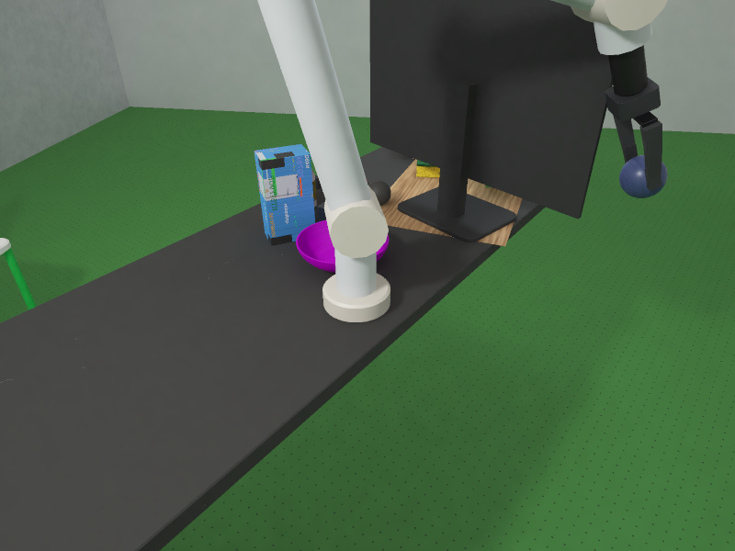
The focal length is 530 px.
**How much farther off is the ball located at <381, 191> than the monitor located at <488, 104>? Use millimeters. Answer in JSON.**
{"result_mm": 169}

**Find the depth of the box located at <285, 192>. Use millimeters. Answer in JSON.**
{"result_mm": 990}

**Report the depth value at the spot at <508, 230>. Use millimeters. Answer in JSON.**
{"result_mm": 1081}

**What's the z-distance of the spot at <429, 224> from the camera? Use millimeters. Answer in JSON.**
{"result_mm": 1099}

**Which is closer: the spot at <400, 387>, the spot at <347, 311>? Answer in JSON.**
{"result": "spot at <347, 311>"}

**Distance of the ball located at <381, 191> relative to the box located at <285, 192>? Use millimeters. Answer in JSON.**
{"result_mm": 244}

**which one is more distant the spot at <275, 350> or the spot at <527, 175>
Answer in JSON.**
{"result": "spot at <527, 175>"}

